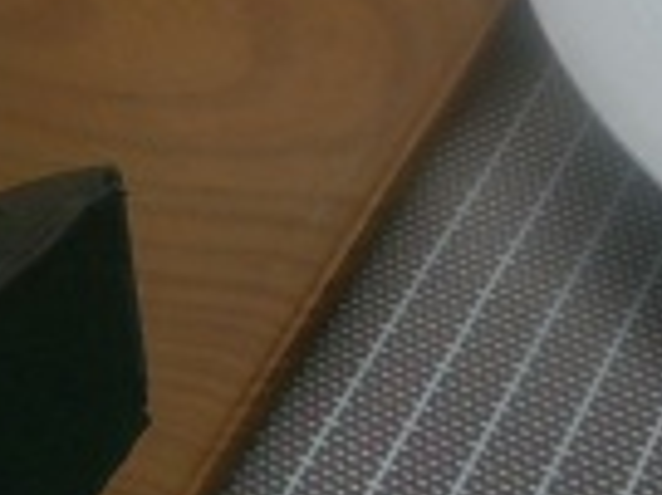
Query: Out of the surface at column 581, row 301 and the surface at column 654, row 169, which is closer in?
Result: Between the surface at column 581, row 301 and the surface at column 654, row 169, the one more in the foreground is the surface at column 654, row 169.
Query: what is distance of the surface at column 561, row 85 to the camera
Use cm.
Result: The surface at column 561, row 85 lies at roughly 20 cm from the camera.
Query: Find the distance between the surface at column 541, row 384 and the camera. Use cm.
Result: The camera sees the surface at column 541, row 384 at a depth of 18 cm.
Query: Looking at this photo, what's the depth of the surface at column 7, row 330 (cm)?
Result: The photo places the surface at column 7, row 330 at a depth of 8 cm.
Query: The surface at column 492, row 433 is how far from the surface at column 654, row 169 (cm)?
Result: The estimated distance from the surface at column 492, row 433 to the surface at column 654, row 169 is 5 cm.
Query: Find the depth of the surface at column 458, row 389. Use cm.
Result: The range from the camera to the surface at column 458, row 389 is 18 cm.
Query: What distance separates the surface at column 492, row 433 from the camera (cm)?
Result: The surface at column 492, row 433 sits 18 cm from the camera.
